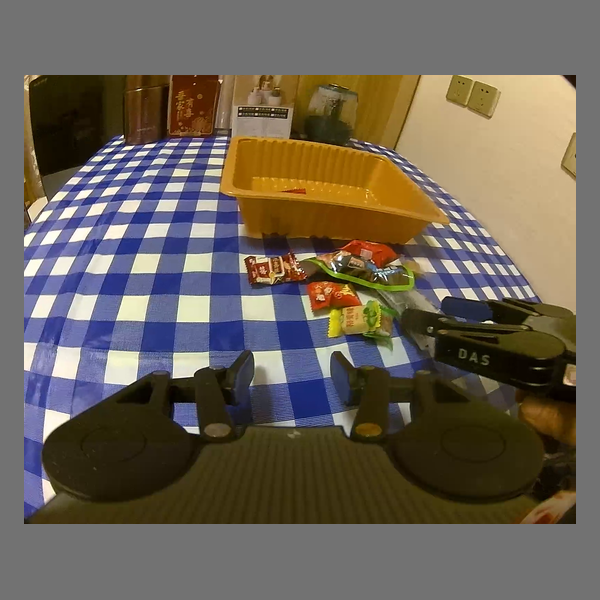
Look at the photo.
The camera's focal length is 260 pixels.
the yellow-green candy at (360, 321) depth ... 20.1 centimetres.
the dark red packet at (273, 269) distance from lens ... 23.7 centimetres.
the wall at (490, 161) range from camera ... 39.9 centimetres.
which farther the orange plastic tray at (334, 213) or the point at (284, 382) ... The orange plastic tray at (334, 213).
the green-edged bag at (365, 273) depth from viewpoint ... 23.2 centimetres.
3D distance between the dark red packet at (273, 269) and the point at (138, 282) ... 12.9 centimetres.
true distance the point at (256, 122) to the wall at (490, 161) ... 54.0 centimetres.
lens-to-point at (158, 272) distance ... 22.0 centimetres.
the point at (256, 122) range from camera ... 47.2 centimetres.
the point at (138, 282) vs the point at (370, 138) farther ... The point at (370, 138).
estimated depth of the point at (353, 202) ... 24.0 centimetres.
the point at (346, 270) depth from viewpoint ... 23.1 centimetres.
